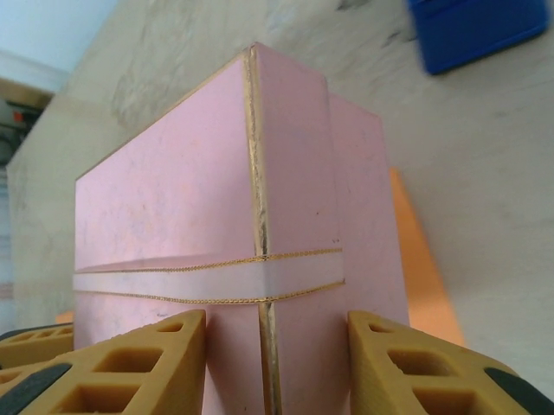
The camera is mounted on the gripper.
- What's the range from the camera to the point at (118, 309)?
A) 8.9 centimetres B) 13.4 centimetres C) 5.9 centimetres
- B
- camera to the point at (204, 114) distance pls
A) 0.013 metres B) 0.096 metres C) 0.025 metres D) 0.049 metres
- B
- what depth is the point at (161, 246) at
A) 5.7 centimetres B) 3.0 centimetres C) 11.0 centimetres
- C
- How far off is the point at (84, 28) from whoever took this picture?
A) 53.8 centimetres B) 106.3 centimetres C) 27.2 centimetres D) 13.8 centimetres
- A
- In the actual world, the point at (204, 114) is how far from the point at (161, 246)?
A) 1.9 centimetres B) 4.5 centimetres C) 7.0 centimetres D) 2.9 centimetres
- B
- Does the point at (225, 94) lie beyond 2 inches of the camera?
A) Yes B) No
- A
